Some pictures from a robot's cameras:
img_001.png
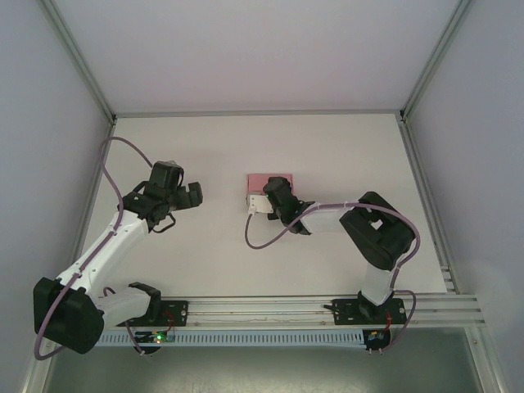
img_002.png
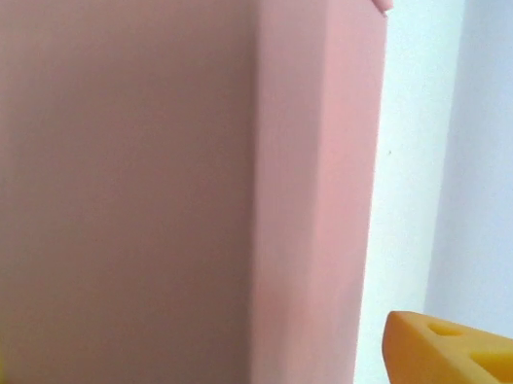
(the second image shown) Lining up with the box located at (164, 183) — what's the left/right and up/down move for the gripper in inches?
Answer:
0 to the left; 2 up
